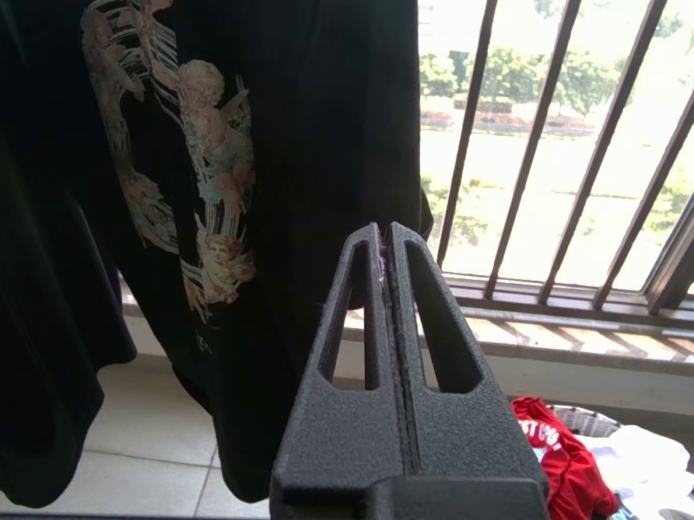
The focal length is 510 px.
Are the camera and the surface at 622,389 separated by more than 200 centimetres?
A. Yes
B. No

B. No

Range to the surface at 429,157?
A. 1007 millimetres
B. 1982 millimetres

A. 1007 millimetres

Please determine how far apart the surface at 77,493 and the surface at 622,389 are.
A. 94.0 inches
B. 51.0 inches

B. 51.0 inches

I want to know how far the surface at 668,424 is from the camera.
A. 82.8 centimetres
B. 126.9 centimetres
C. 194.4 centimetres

B. 126.9 centimetres

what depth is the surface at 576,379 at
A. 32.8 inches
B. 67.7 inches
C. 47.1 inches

C. 47.1 inches

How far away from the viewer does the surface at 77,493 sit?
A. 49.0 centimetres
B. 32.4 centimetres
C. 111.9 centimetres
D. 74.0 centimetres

C. 111.9 centimetres

